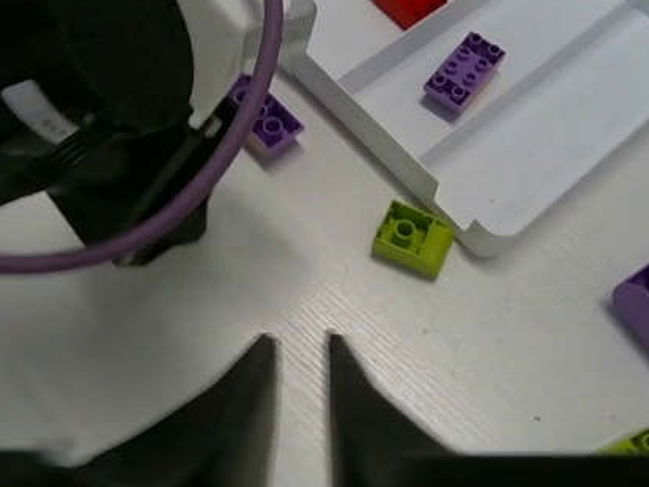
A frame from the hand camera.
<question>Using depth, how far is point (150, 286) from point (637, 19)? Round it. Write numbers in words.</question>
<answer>forty-three centimetres</answer>
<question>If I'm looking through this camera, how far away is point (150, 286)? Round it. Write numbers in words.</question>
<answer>forty centimetres</answer>
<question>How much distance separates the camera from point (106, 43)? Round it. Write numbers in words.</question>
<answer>eighteen centimetres</answer>
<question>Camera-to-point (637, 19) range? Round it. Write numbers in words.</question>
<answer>fifty centimetres</answer>
